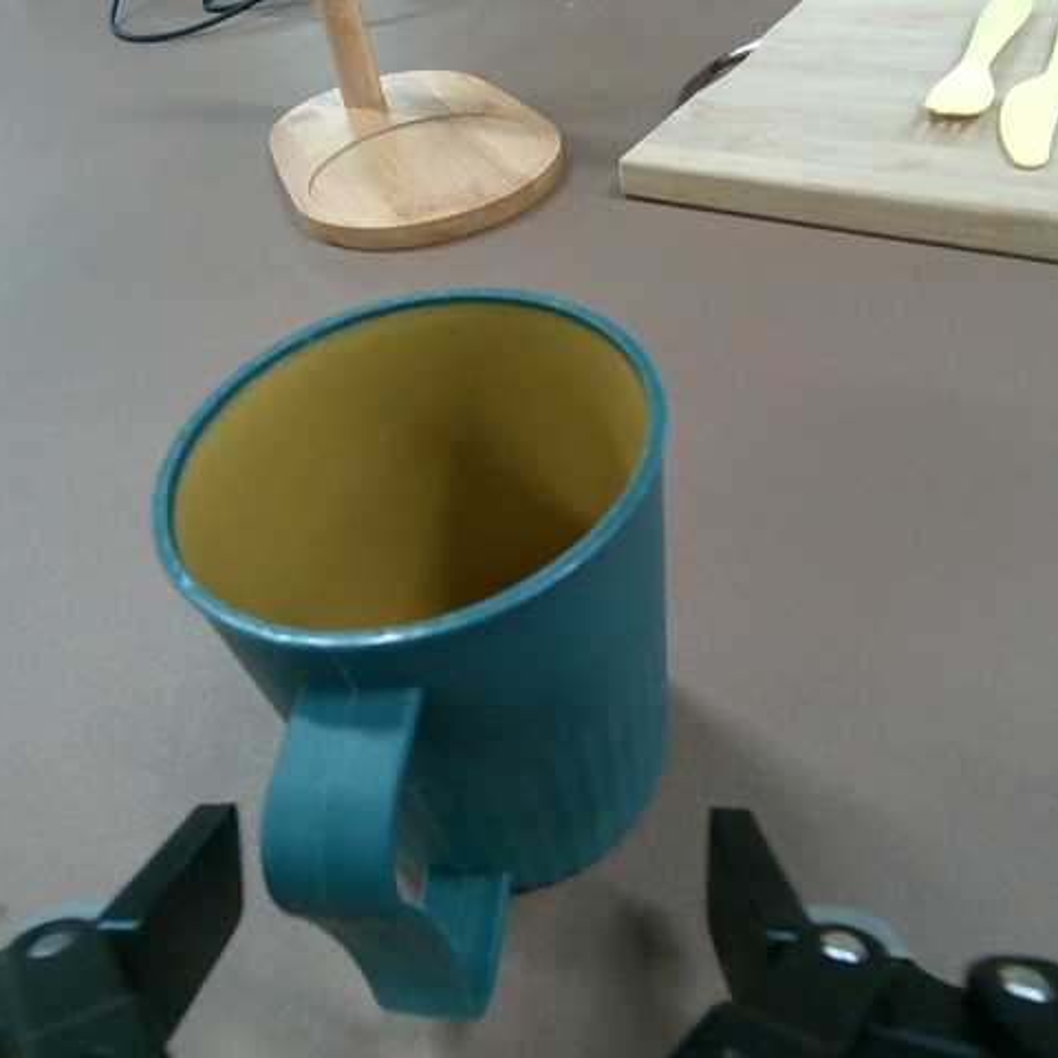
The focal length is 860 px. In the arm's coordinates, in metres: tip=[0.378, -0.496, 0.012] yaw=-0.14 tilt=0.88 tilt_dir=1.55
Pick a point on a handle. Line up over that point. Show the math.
Handle: at (428, 953)
Spot straight below the gripper: (473, 861)
Gap right in the picture: about 0.000 m
Gap up in the picture: about -0.026 m
Picture right, in the arm's axes = (cos(yaw), sin(yaw)) = (cos(-0.14), sin(-0.14)) = (0.990, -0.140)
Picture up, in the arm's axes = (-sin(yaw), cos(yaw)) = (0.140, 0.990)
Move = gap right * picture right + gap up * picture up = 0.000 * (0.990, -0.140) + (-0.026) * (0.140, 0.990) = (-0.004, -0.026) m
Target = tip + move = (0.378, -0.496) + (-0.004, -0.026) = (0.374, -0.522) m
Distance to move = sqrt((-0.004)^2 + (-0.026)^2) = 0.026 m
Lined up before moving (within 0.02 m)? 0.026 >= 0.02, so no
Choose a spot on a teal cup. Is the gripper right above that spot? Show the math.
Teal cup: at (411, 508)
Spot straight below the gripper: (473, 861)
Gap right in the picture: about -0.009 m
Gap up in the picture: about 0.067 m
Picture right, in the arm's axes = (cos(yaw), sin(yaw)) = (cos(-0.14), sin(-0.14)) = (0.990, -0.140)
Picture up, in the arm's axes = (-sin(yaw), cos(yaw)) = (0.140, 0.990)
Move = gap right * picture right + gap up * picture up = -0.009 * (0.990, -0.140) + 0.067 * (0.140, 0.990) = (0.000, 0.068) m
Target = tip + move = (0.378, -0.496) + (0.000, 0.068) = (0.378, -0.428) m
Distance to move = sqrt(0.000^2 + 0.068^2) = 0.068 m
Lined up (within 0.02 m)? 0.068 >= 0.02, so no
